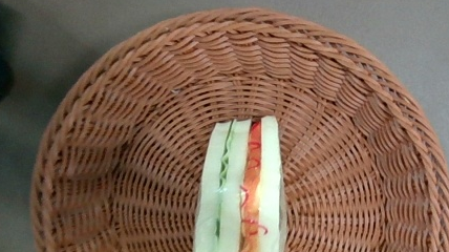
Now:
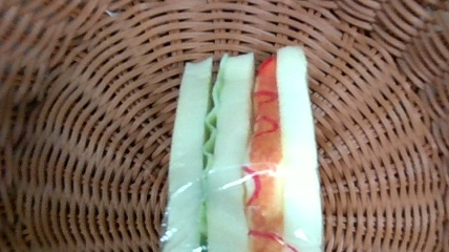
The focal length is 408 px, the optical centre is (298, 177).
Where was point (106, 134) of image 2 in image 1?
[171, 166]
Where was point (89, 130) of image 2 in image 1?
[160, 163]
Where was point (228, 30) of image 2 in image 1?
[246, 103]
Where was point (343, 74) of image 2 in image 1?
[317, 128]
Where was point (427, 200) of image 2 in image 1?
[373, 206]
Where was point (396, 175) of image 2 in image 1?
[351, 191]
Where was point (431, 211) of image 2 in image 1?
[376, 214]
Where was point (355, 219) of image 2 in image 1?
[325, 219]
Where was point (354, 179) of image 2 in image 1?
[324, 193]
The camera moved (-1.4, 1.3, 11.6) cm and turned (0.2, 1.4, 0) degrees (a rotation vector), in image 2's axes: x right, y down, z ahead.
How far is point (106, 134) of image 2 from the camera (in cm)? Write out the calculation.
Match in image 1: (171, 166)
Lens distortion: small
With the camera's turn undone = (171, 166) rotated by (-0.2, -1.4, 0) degrees = (160, 167)
Shift in x = 160 - 106 = 54 px
Pixels from centre = 160 - 298 = -138 px
Depth = (focal length * move right - pixels from centre * move ahead) / shift = (408 * (-1.4) - (-138) * 11.6) / 54 = (-571.2 - (-1600.8)) / 54 = 1029.6 / 54 = 19.1 cm
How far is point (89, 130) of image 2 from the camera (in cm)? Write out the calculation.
Match in image 1: (160, 163)
Lens distortion: small
With the camera's turn undone = (160, 163) rotated by (-0.2, -1.4, 0) degrees = (149, 164)
Shift in x = 149 - 89 = 60 px
Pixels from centre = 149 - 298 = -149 px
Depth = (focal length * move right - pixels from centre * move ahead) / shift = (408 * (-1.4) - (-149) * 11.6) / 60 = (-571.2 - (-1728.4)) / 60 = 1157.2 / 60 = 19.3 cm
